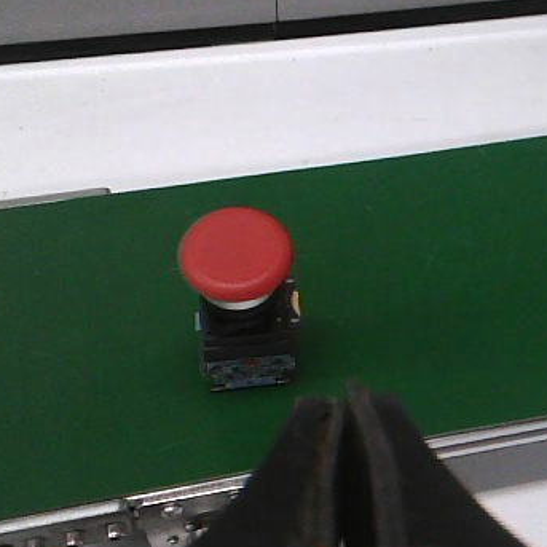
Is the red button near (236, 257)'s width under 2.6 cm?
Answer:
no
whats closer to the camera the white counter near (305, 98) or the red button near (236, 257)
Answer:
The red button is closer.
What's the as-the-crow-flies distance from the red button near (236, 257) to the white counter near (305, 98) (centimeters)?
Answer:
approx 27.2 cm
